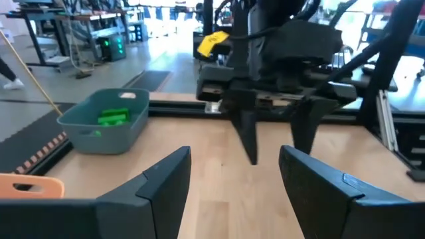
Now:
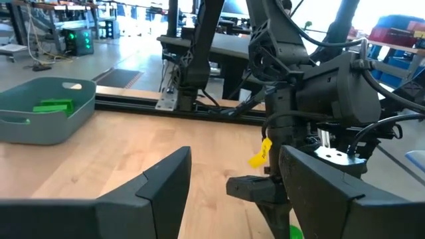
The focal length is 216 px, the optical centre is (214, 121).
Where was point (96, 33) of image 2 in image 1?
[127, 38]
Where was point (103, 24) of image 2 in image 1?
[133, 28]
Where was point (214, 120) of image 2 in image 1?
[264, 120]
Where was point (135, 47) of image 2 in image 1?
[163, 47]
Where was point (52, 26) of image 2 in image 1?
[89, 36]
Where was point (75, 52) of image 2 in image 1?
[110, 58]
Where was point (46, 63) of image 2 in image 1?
[86, 70]
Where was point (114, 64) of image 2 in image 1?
[146, 65]
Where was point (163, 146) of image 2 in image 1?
[219, 150]
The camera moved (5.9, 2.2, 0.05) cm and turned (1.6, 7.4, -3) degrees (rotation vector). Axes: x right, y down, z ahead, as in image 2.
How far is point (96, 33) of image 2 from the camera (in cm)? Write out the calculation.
In image 1: (127, 38)
Lens distortion: small
With the camera's turn undone = (127, 38) rotated by (-1.6, -7.4, 3) degrees = (98, 35)
Shift in x = 98 - 96 = 2 px, too small to triangulate
Depth ≈ 498.3 cm
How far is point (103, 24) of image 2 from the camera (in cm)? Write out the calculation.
In image 1: (133, 28)
Lens distortion: small
With the camera's turn undone = (133, 28) rotated by (-1.6, -7.4, 3) degrees = (106, 25)
Shift in x = 106 - 103 = 3 px, too small to triangulate
Depth ≈ 517.8 cm
